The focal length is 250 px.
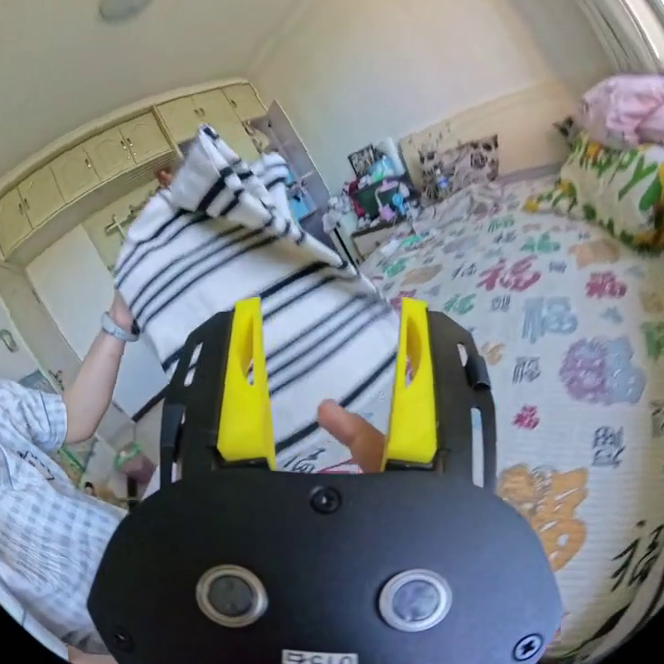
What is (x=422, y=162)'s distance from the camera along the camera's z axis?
1964 millimetres

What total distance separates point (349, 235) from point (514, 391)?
2574 mm

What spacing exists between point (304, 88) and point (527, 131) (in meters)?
2.849

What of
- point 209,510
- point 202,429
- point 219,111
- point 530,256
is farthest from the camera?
point 219,111

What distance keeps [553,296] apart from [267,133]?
14.348 ft

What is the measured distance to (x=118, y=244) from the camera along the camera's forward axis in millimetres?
2170

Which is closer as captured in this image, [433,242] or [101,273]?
[433,242]

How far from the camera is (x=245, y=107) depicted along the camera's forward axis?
2.820 meters

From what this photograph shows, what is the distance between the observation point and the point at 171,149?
228.2 cm

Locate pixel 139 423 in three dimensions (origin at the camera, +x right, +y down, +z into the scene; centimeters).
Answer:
(-252.0, 127.3, 271.6)

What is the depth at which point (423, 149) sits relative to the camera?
6.749 feet

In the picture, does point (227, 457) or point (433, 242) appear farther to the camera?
point (433, 242)

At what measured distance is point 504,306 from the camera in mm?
666

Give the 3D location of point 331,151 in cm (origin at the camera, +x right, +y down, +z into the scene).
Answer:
(-1.1, -236.5, 283.9)

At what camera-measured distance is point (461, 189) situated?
5.648 ft

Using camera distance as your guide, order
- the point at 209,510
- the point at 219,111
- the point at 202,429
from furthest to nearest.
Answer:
1. the point at 219,111
2. the point at 202,429
3. the point at 209,510

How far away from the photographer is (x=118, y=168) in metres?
1.883

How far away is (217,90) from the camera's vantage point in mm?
2490

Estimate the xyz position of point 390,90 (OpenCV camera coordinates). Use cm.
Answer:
(65.5, -259.2, 193.3)

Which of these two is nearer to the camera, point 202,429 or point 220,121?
point 202,429

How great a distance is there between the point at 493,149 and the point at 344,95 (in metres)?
1.962

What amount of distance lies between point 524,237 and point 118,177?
12.019 feet

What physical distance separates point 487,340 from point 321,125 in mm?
3499
